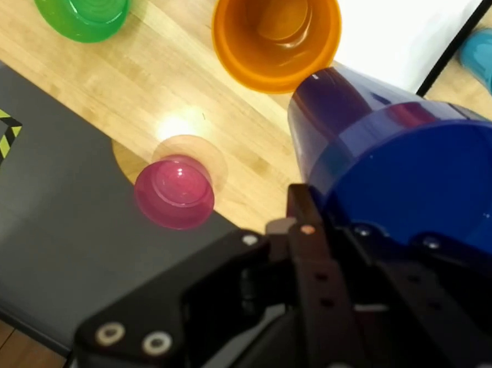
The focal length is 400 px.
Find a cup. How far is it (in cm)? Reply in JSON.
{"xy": [276, 23], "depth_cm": 38.5}
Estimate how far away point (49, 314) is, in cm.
240.0
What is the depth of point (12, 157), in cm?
187.7
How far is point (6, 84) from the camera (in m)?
1.704
